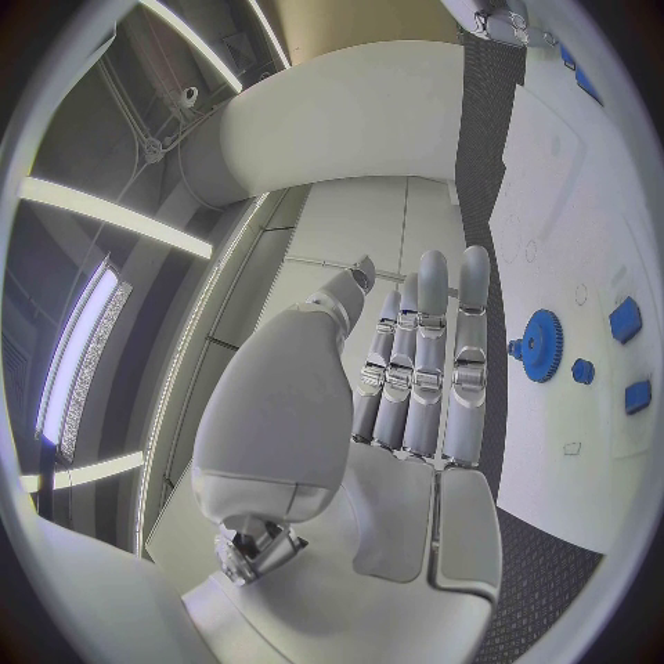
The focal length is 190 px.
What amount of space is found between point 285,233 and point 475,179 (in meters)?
1.71

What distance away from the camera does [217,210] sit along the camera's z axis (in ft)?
4.96

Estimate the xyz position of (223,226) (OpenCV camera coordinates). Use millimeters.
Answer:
(-1011, -780, 1403)

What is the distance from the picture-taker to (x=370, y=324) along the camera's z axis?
3.351 ft

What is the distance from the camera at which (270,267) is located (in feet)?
5.32

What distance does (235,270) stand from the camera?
5.654 ft

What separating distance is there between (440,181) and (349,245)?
88.6 cm

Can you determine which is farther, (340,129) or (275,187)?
(275,187)

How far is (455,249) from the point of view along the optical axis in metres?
1.04

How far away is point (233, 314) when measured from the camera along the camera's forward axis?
1.62 m

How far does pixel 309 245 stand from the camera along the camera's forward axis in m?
1.39

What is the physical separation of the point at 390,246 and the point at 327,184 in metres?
0.85

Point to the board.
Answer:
[580, 206]

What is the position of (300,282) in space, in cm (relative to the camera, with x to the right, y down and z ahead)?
(-25.0, -29.5, 131.5)

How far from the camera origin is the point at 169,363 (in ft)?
3.58

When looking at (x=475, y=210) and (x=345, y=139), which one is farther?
(x=345, y=139)

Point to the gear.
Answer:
[540,345]

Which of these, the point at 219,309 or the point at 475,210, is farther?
the point at 219,309

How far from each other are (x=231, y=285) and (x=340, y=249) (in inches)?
46.07
